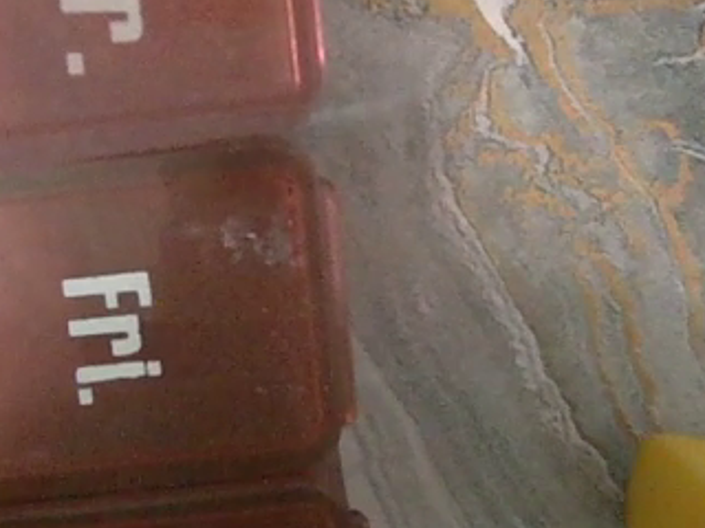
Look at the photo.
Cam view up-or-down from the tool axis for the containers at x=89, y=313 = up
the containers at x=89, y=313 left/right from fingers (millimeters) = left 18
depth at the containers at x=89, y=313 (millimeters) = 67
